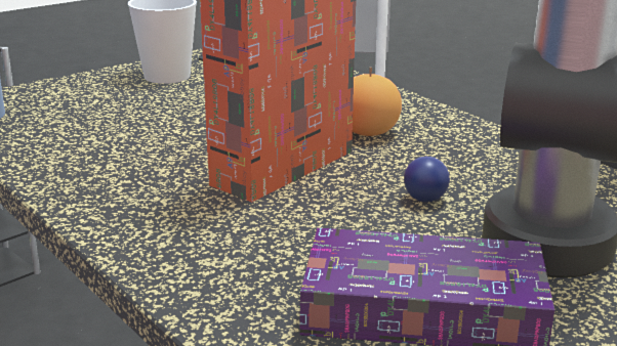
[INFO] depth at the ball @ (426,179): 78.2 cm
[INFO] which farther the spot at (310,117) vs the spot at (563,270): the spot at (310,117)
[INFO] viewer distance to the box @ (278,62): 78.0 cm
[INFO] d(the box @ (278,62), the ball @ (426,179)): 17.1 cm
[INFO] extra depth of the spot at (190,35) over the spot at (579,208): 41.8 cm
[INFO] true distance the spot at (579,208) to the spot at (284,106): 28.1 cm
